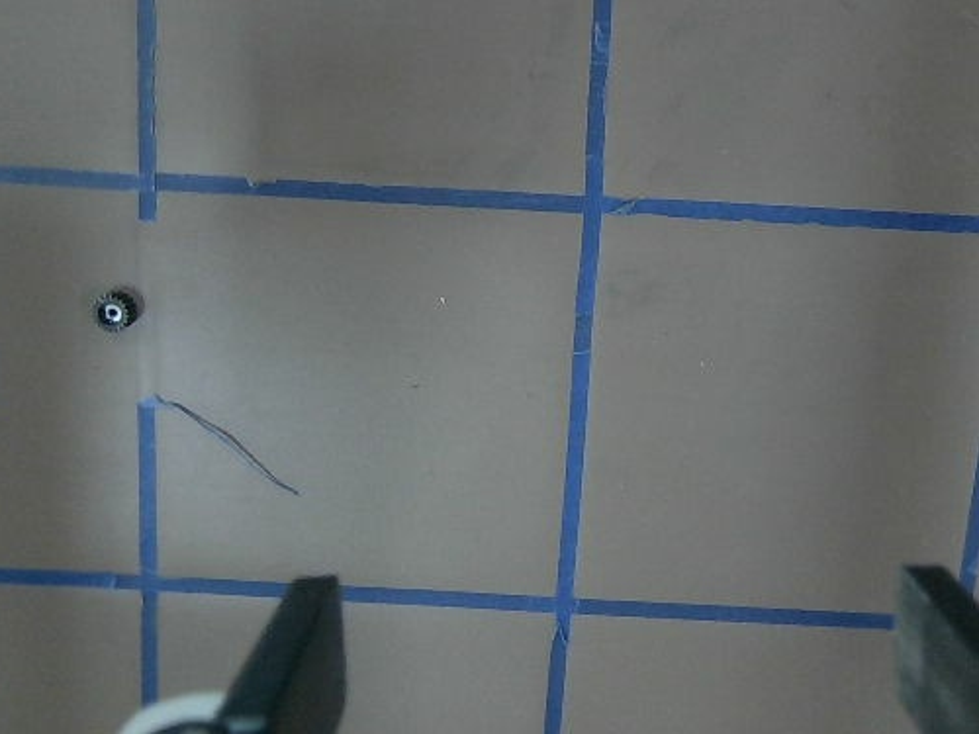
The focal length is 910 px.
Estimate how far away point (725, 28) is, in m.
0.488
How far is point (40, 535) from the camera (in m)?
0.534
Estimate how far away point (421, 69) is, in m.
0.491
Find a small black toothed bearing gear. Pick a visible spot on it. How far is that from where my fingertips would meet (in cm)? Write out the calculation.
Where the fingertips would meet: at (613, 592), depth ≈ 16.0 cm
Small black toothed bearing gear: at (118, 308), depth ≈ 50.4 cm
Forward = object depth − fingertip depth = 50.4 − 16.0 = 34.4 cm
Right of the fingertips ≈ -24.9 cm
Down from the fingertips ≈ -3.3 cm
Total distance = √(forward² + right² + down²) = √(34.4² + (-24.9)² + (-3.3)²) = 42.6 cm
